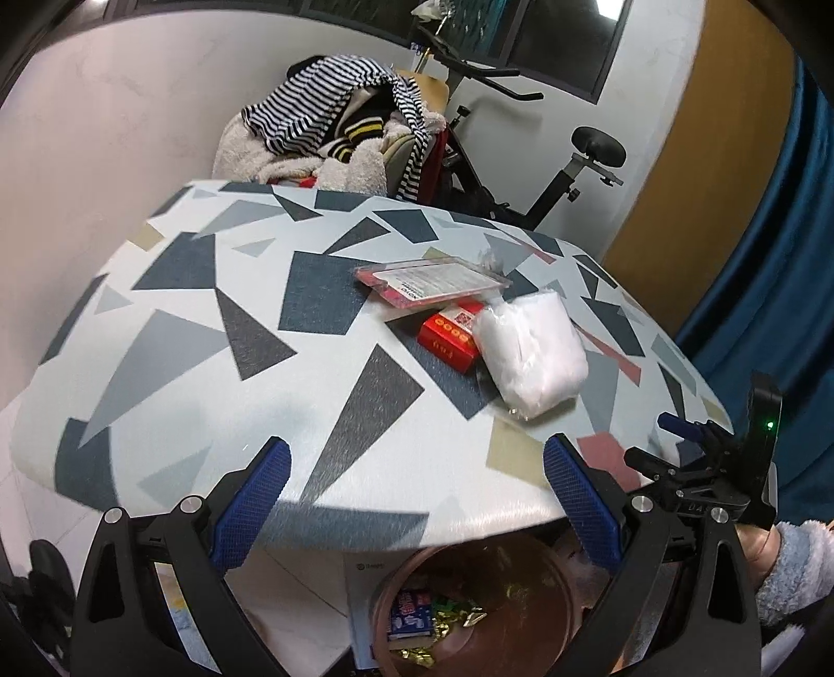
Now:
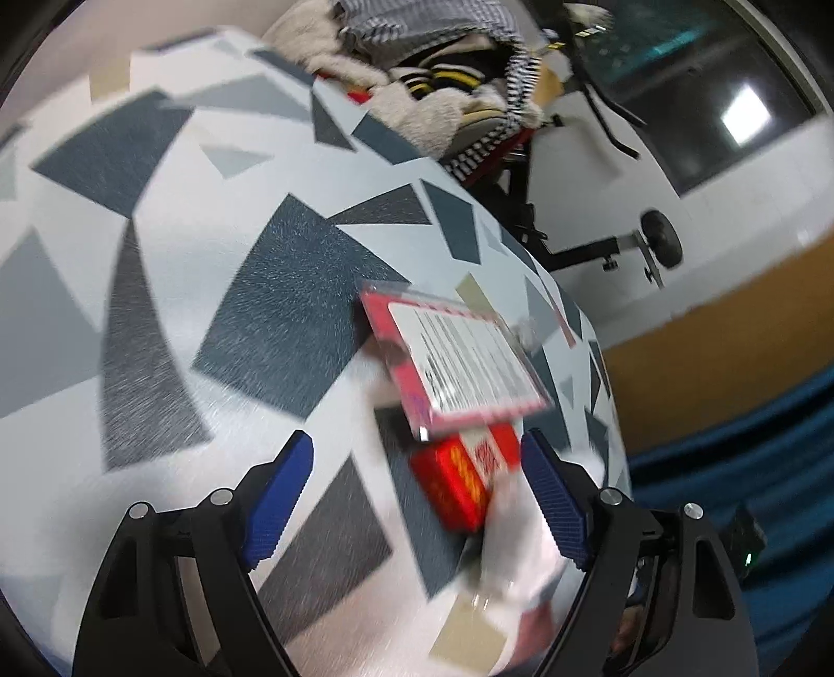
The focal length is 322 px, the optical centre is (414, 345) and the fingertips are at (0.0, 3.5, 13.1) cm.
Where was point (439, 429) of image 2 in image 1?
[418, 308]
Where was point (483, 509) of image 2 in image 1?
[474, 345]
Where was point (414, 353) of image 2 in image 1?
[391, 284]
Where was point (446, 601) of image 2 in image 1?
[484, 420]
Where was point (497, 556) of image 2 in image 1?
[497, 369]
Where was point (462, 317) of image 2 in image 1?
[427, 266]
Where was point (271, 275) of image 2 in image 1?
[304, 286]
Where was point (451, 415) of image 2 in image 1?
[422, 299]
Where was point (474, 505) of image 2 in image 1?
[465, 344]
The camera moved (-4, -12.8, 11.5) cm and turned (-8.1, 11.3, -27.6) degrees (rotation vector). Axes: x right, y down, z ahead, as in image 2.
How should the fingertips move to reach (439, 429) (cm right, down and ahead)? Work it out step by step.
In image 1: (418, 308)
Lens distortion: small
Corrected for the turn = (418, 308) rotated by (8.1, -11.3, 27.6) degrees = (384, 253)
Disparity in y = 253 − 429 = -176 px
Pixels from centre = 253 − 345 = -92 px
Depth = (focal length × move down − pixels from centre × move ahead) ÷ disparity = (322 × (-12.8) − (-92) × 11.5) ÷ (-176) = (-4121.6 − (-1058)) ÷ (-176) = -3063.6 ÷ (-176) = 17.4 cm
Right of the camera ≈ 1.4 cm
Down from the camera ≈ 4.7 cm
Offset = (right, down, depth) − fingertips = (1.4, 4.7, 17.4) − (0.0, 3.5, 13.1) = (1.4, 1.2, 4.3) cm
Between the fingers? no
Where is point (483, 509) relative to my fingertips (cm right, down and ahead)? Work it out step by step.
In image 1: (474, 345)
Lens distortion: too large to triangulate
Estimated depth ≈ 17.6 cm
Right of the camera ≈ 4.3 cm
Down from the camera ≈ 10.1 cm
Offset = (right, down, depth) − fingertips = (4.3, 10.1, 17.6) − (0.0, 3.5, 13.1) = (4.3, 6.6, 4.5) cm
Between the fingers? no
